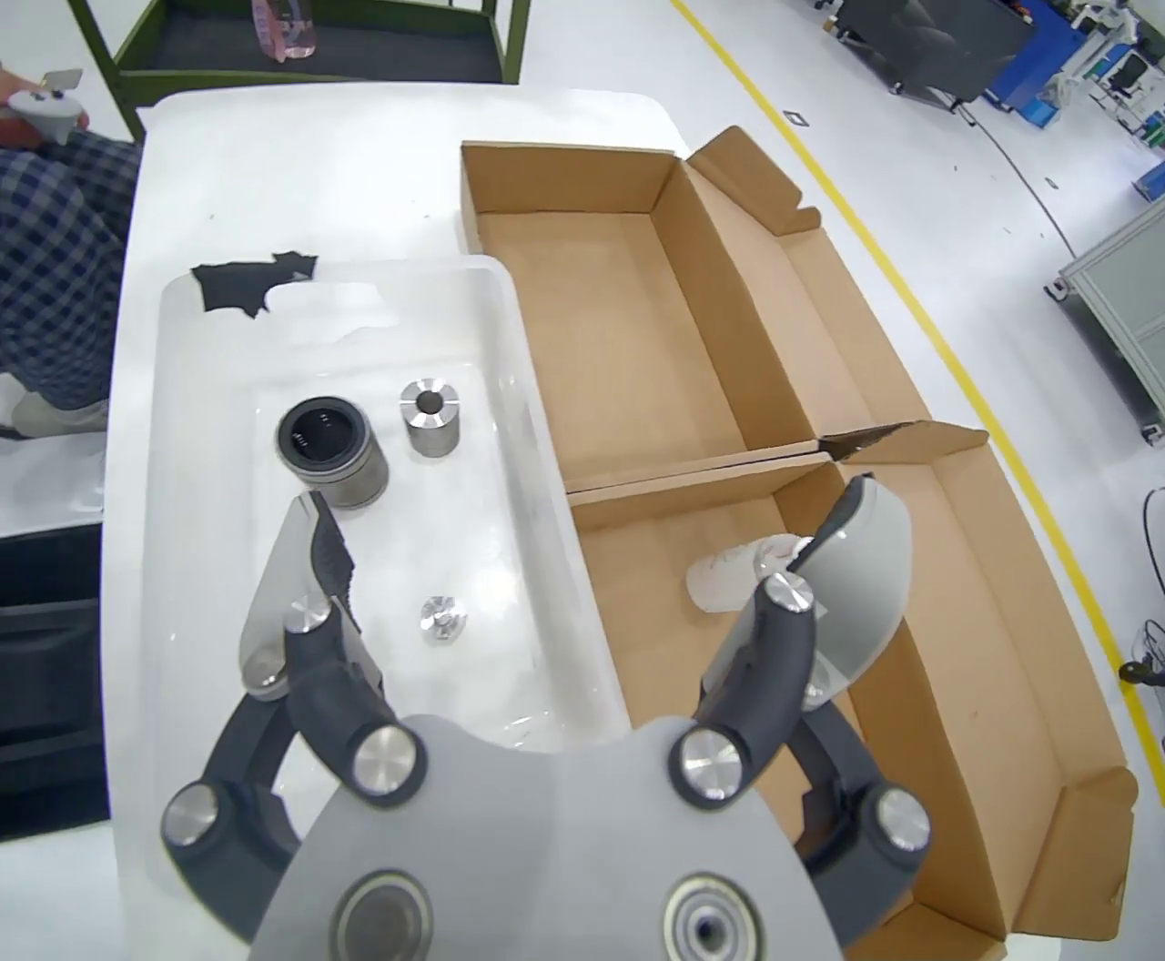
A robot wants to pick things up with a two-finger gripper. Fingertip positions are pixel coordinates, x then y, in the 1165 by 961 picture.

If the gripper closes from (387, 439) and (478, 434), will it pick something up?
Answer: No

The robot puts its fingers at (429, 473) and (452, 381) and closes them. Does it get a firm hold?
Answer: Yes

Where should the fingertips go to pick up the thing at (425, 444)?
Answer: [[394, 436], [470, 411]]

